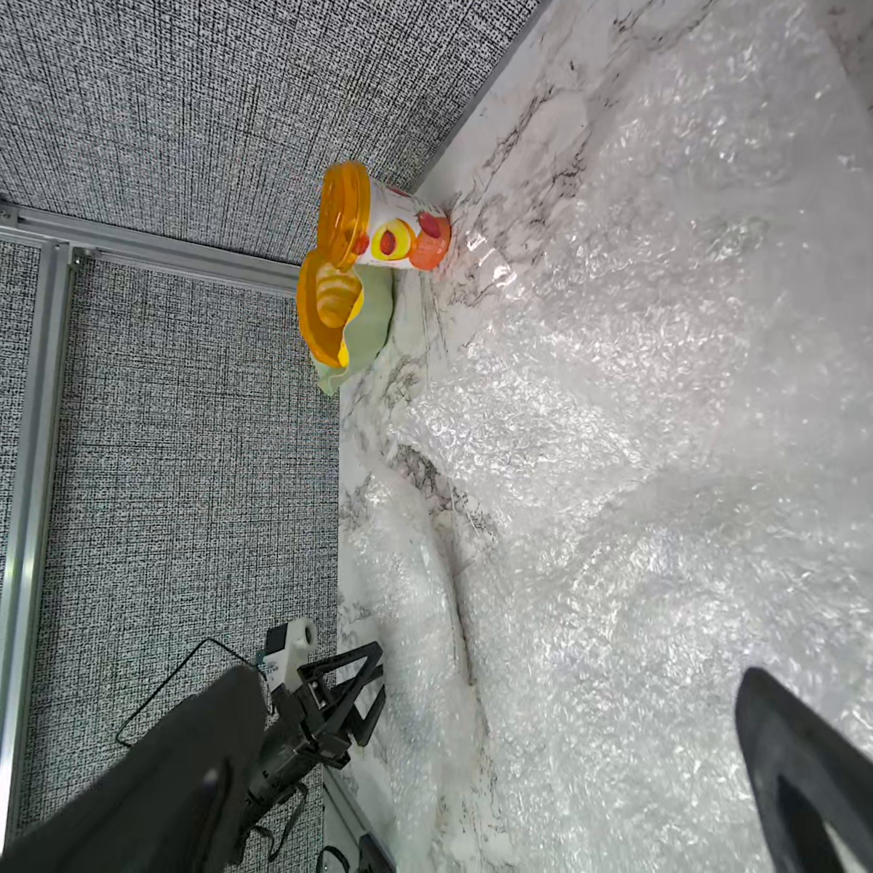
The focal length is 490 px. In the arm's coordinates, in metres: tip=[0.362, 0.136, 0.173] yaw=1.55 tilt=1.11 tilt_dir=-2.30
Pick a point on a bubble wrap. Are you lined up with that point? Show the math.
Bubble wrap: at (810, 434)
Going straight down, the gripper lands at: (502, 702)
Gap right in the picture ≈ -0.014 m, ignoring height (the point only appears right of the landing spot because of the viewpoint)
Gap up in the picture ≈ 0.064 m
Picture right, in the arm's axes = (cos(yaw), sin(yaw)) = (cos(1.55), sin(1.55)) = (0.021, 1.000)
Picture up, in the arm's axes = (-sin(yaw), cos(yaw)) = (-1.000, 0.021)
Move = gap right * picture right + gap up * picture up = -0.014 * (0.021, 1.000) + 0.064 * (-1.000, 0.021) = (-0.064, -0.013) m
New position = tip + move = (0.362, 0.136) + (-0.064, -0.013) = (0.298, 0.123) m
Distance to move = sqrt((-0.064)^2 + (-0.013)^2) = 0.065 m
Lined up (within 0.02 m)? 0.065 >= 0.02, so no
